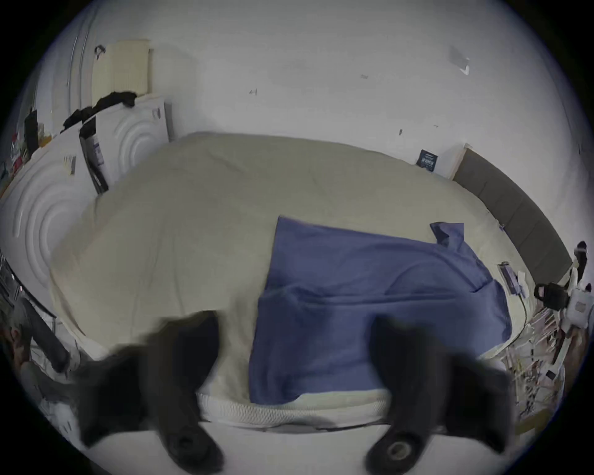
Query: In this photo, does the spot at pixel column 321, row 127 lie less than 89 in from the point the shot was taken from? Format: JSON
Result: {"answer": true}
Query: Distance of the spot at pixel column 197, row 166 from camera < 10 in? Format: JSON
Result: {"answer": false}
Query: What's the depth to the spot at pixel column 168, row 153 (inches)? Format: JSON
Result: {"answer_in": 24.6}
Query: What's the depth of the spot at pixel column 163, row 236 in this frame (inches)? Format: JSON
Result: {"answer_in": 12.0}
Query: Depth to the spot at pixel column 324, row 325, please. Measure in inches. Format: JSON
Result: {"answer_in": 8.9}
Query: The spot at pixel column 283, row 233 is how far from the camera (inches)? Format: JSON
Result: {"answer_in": 13.4}
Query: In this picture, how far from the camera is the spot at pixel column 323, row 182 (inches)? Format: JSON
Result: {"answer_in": 20.3}
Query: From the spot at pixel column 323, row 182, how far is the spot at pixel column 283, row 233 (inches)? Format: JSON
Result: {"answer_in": 10.3}
